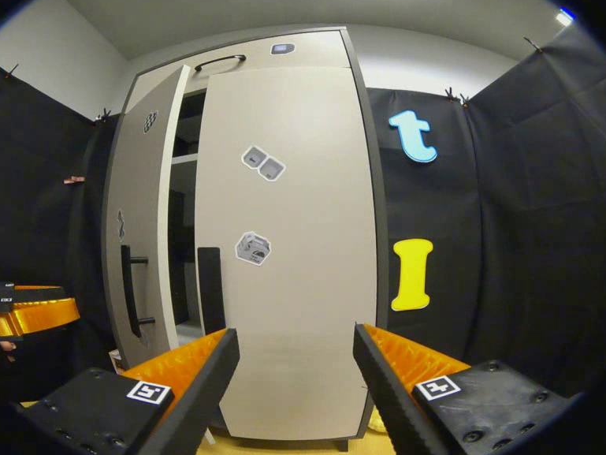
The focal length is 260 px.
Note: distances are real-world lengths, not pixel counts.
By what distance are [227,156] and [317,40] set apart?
1.110ft

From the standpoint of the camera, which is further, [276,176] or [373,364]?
[276,176]

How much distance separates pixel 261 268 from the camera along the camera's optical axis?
12.64 inches

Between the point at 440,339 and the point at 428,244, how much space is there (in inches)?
18.74

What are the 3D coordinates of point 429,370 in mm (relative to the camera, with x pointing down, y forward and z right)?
(69, 81, 54)

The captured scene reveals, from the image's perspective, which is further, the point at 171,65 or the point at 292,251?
the point at 171,65

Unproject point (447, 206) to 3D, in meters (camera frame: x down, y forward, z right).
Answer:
(-0.086, 0.894, 0.586)

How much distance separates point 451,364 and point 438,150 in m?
1.07

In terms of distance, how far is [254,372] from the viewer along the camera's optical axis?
1.035 ft

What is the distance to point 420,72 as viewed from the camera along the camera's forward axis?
1073mm

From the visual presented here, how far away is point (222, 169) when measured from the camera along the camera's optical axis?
1.095 ft

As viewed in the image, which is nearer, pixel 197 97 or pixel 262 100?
pixel 262 100

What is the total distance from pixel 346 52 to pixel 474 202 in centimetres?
86.6

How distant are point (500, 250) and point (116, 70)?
8.495 feet

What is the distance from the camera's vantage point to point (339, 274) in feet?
1.03

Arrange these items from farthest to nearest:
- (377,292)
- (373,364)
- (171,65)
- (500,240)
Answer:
(500,240)
(171,65)
(377,292)
(373,364)

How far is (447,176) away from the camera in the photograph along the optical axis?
0.90m

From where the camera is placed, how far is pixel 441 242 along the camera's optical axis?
0.89 m

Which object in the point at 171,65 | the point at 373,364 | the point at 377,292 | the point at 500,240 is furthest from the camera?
the point at 500,240

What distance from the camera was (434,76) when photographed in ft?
3.51

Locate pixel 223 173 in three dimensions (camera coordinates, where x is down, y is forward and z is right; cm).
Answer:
(-8.5, 33.3, -11.1)

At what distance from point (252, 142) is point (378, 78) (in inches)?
45.00

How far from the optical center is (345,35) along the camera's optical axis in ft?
1.19
